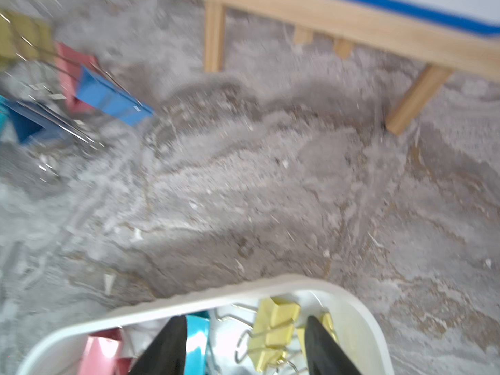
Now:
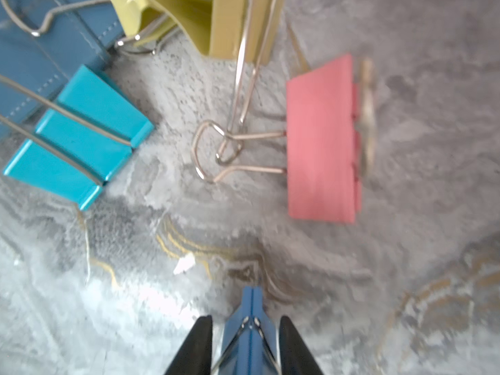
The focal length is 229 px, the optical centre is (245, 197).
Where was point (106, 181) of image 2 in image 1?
out of view
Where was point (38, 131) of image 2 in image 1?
out of view
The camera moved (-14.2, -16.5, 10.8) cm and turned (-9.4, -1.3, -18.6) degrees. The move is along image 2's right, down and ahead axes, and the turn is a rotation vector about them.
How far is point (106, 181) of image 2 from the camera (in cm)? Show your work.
Match in image 1: out of view, so can't triangulate
Depth by eye: about 11.0 cm
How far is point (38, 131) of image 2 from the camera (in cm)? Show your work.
Match in image 1: out of view, so can't triangulate
Depth by eye: about 8.8 cm
